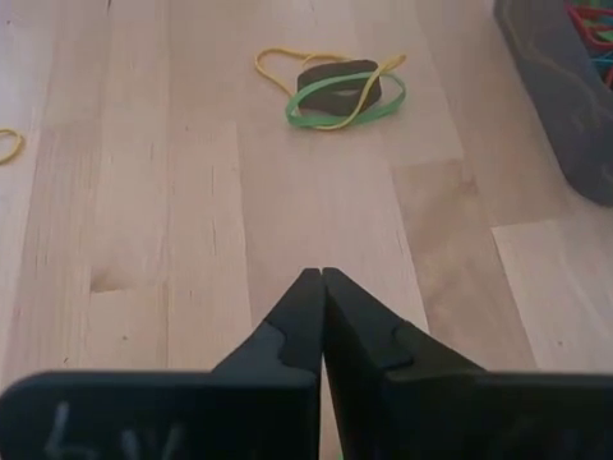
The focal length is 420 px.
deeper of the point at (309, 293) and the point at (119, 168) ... the point at (119, 168)
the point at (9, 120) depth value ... 286 millimetres
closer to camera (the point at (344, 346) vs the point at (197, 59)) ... the point at (344, 346)
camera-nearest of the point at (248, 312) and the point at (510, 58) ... the point at (248, 312)
